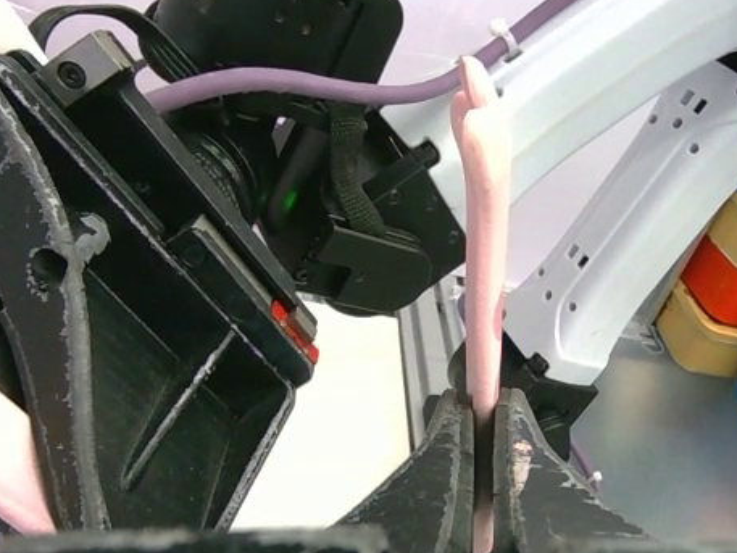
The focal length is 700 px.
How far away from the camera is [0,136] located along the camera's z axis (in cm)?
15.1

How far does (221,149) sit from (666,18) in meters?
0.19

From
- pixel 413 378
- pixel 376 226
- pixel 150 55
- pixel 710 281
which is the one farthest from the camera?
pixel 710 281

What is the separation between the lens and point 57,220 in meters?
0.15

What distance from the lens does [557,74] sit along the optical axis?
0.936 ft

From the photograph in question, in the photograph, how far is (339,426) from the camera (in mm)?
538

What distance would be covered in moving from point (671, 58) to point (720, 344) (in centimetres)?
50.5

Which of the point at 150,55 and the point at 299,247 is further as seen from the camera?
the point at 299,247

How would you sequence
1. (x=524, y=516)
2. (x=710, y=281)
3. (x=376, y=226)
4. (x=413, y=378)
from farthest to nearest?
1. (x=710, y=281)
2. (x=413, y=378)
3. (x=376, y=226)
4. (x=524, y=516)

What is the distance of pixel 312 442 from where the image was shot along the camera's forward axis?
518 millimetres

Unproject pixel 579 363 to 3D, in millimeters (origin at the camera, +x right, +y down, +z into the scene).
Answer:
(124, 51, 394)

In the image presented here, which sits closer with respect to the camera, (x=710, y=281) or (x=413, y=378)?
(x=413, y=378)

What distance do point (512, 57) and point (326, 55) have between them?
9.5cm

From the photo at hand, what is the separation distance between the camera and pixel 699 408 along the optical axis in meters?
0.67

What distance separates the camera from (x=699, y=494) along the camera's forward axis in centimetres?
56.3

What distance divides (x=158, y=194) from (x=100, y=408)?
5.6 cm

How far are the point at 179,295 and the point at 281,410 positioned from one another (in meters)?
0.04

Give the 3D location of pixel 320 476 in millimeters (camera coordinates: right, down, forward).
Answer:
(-32, 139, 492)

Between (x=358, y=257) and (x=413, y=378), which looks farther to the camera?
(x=413, y=378)

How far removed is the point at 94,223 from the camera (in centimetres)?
16.5

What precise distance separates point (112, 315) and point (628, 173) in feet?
0.97

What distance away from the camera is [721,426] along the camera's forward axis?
2.146 ft

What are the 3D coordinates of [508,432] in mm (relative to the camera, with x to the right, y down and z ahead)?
(23, 26, 113)
